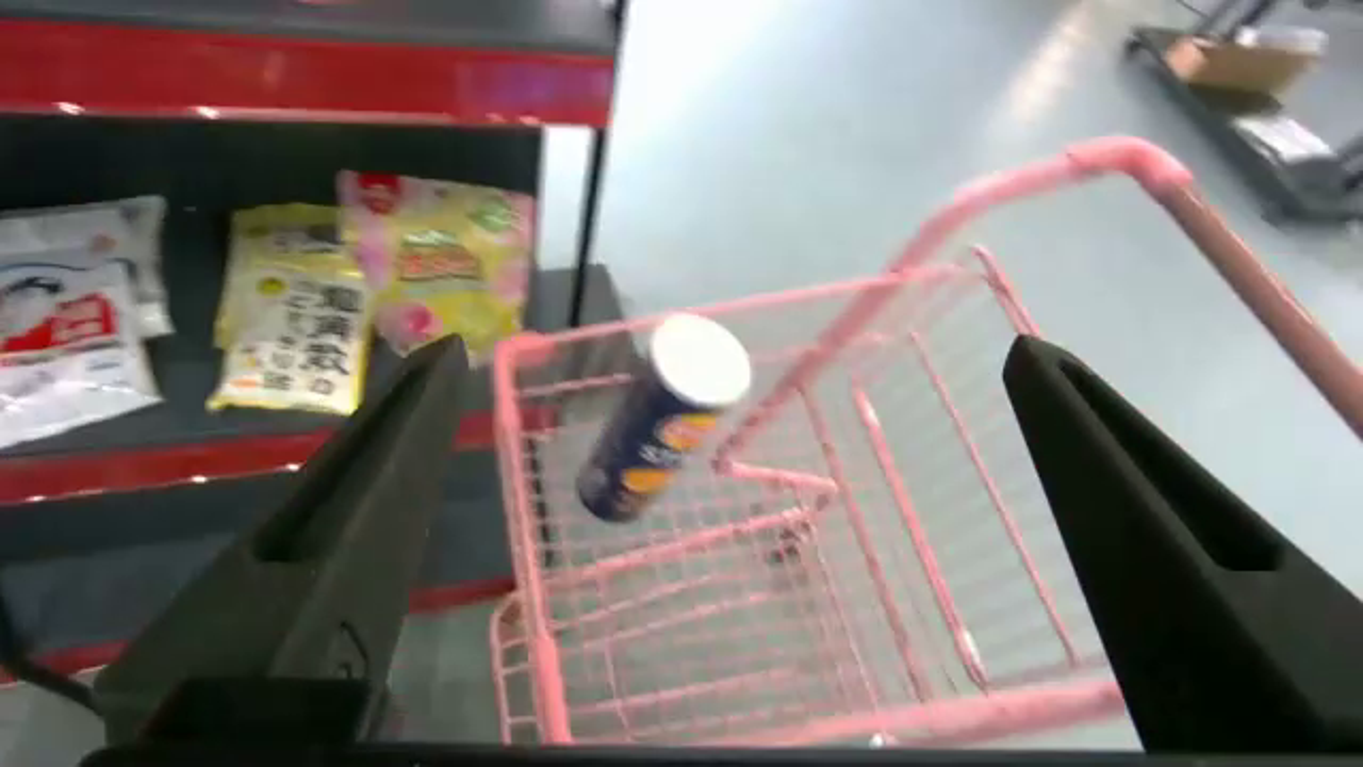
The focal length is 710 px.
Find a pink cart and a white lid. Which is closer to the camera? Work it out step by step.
Pink cart: at (801, 638), depth ≈ 113.8 cm
White lid: at (697, 354), depth ≈ 45.0 cm
Comparison: 45.0 < 113.8
Closer: white lid
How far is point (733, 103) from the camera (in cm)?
194.6
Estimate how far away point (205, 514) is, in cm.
96.6
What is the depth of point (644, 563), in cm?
111.9
